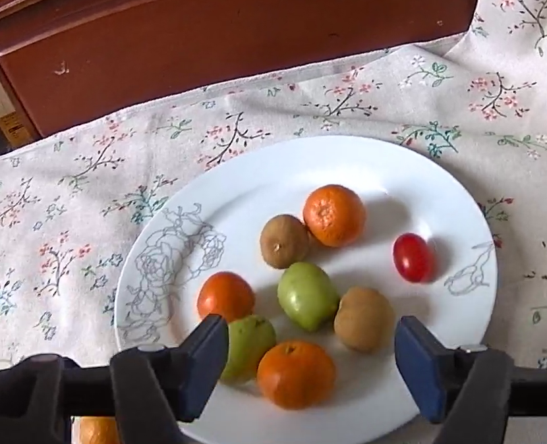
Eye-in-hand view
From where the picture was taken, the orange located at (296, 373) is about 0.197 m away.
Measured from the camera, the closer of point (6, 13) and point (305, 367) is point (305, 367).
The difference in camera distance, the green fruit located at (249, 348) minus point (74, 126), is -0.213 m.
